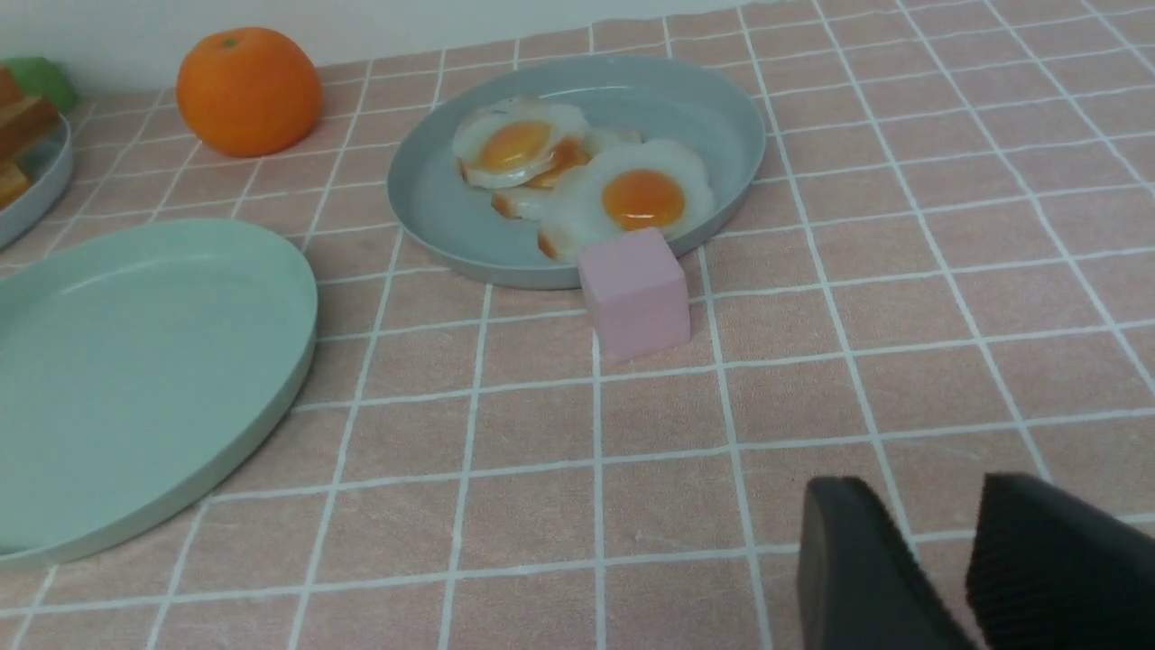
1. the pink cube at column 637, row 294 how wide
A. 3.8 centimetres B. 2.3 centimetres
A
2. Which sits further from the lens, the grey-blue plate at column 686, row 99 or the empty mint-green plate at column 134, row 362?
A. the empty mint-green plate B. the grey-blue plate
B
3. The pink cube at column 637, row 294 or the orange at column 249, row 91: which one is nearer the camera?
A. the orange B. the pink cube
B
4. How far is the orange at column 249, row 91 from the empty mint-green plate at column 134, row 362?
A. 78.9 centimetres B. 16.8 centimetres C. 171.1 centimetres D. 36.4 centimetres
B
